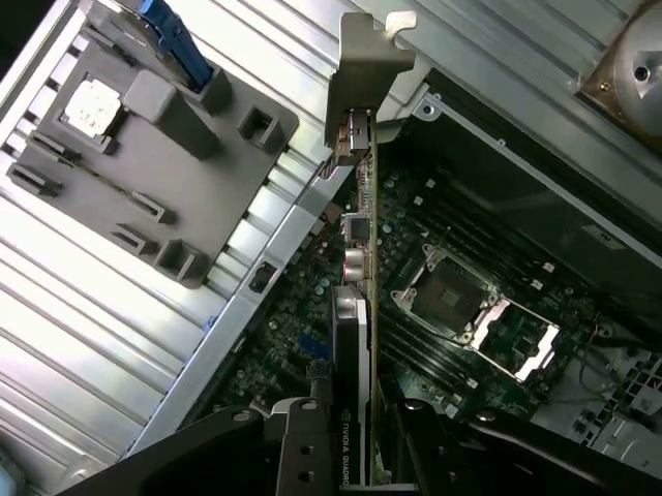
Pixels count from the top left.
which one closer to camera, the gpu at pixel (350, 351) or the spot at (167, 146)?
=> The gpu at pixel (350, 351) is the nearer one.
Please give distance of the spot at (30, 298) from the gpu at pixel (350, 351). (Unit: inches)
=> Just about 16.6 inches.
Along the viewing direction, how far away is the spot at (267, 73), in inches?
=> Looks like 16.4 inches.
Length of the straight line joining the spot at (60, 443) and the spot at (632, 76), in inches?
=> approx 27.4 inches
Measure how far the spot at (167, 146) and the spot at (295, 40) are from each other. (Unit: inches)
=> roughly 6.7 inches
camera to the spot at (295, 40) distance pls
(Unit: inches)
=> Around 16.4 inches.
